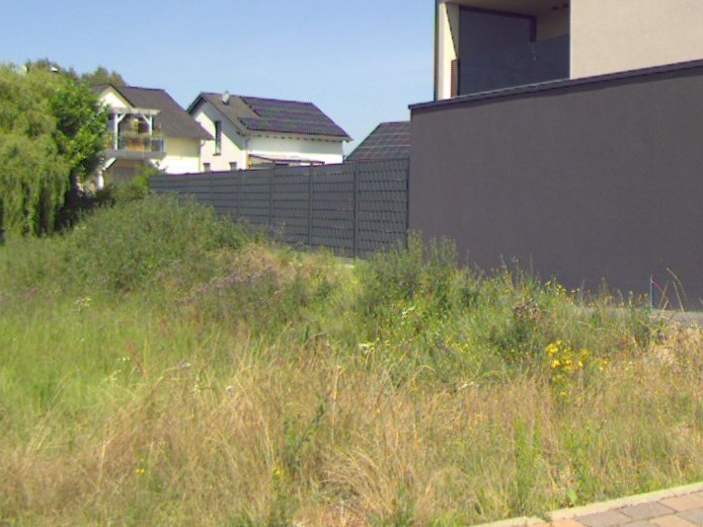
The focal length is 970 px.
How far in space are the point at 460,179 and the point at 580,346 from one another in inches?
246

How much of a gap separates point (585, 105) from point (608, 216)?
1617mm

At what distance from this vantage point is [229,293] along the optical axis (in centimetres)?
1941

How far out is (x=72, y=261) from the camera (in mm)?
25607

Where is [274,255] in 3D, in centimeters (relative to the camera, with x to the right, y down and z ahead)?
(-172, -21, 2268)

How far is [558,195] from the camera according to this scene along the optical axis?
14589 mm

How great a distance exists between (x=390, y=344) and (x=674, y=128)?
490cm

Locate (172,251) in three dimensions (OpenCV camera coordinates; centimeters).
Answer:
(-431, -33, 2442)

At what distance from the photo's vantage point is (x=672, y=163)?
1246 centimetres

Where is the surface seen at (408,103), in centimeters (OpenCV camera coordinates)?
(111, -297, 1863)

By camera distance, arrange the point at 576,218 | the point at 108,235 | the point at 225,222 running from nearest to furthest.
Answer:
the point at 576,218
the point at 225,222
the point at 108,235

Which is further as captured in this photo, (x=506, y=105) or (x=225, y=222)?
(x=225, y=222)

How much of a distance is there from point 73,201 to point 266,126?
97.7 ft

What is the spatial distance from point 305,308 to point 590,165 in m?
5.79

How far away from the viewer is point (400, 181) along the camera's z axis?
63.0 ft

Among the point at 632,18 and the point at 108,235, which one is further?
the point at 108,235

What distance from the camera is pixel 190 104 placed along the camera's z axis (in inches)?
2853

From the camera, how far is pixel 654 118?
12648 millimetres

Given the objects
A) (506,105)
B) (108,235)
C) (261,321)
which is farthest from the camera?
(108,235)

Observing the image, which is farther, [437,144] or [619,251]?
[437,144]

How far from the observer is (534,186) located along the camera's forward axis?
15160 mm

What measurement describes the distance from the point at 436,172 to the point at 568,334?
6741 millimetres

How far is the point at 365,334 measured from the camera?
45.7ft
